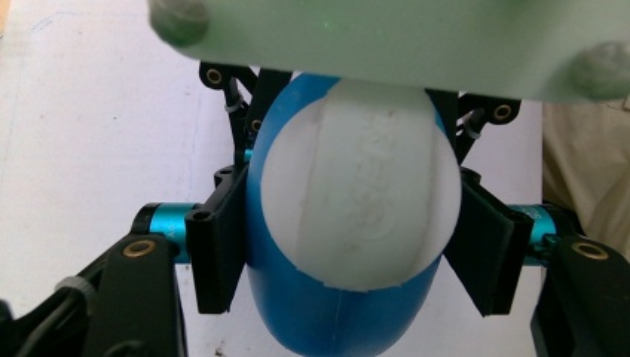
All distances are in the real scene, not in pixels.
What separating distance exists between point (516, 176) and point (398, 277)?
0.26 m

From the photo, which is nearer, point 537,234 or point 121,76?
point 537,234

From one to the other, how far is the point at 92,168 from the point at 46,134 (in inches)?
2.25

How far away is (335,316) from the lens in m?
0.08

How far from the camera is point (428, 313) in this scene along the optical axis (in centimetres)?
26.4

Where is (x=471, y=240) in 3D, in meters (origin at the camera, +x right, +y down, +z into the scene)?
(0.042, 0.017, 0.087)

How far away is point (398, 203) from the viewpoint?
2.39 inches

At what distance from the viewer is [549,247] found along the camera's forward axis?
7.5 cm

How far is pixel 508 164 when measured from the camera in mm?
272

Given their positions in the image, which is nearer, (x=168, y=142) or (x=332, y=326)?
(x=332, y=326)

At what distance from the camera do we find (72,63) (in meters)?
0.30

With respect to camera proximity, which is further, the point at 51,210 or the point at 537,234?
the point at 51,210

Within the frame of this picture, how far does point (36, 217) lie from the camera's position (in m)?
0.29

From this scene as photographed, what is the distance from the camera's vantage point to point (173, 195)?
284 mm

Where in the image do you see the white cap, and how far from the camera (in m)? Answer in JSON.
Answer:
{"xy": [357, 195], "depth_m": 0.060}

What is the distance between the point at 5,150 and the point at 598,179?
0.63m

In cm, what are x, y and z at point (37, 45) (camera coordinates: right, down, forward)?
(-26.5, -12.7, 30.7)
